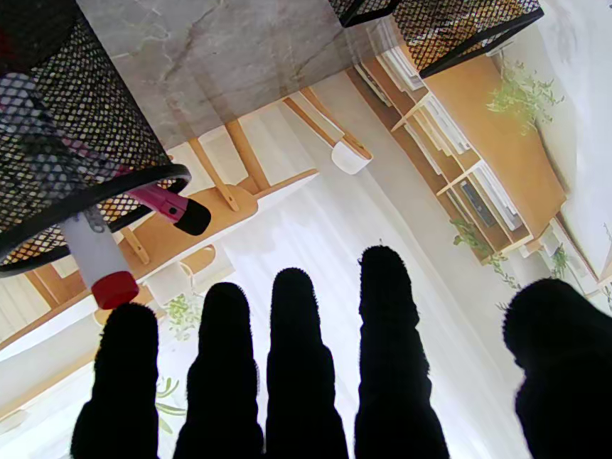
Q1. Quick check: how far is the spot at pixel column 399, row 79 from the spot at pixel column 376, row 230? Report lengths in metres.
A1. approximately 0.244 m

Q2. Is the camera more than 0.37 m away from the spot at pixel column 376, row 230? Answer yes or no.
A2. yes

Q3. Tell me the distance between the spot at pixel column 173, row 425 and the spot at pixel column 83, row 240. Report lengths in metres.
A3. approximately 0.341 m

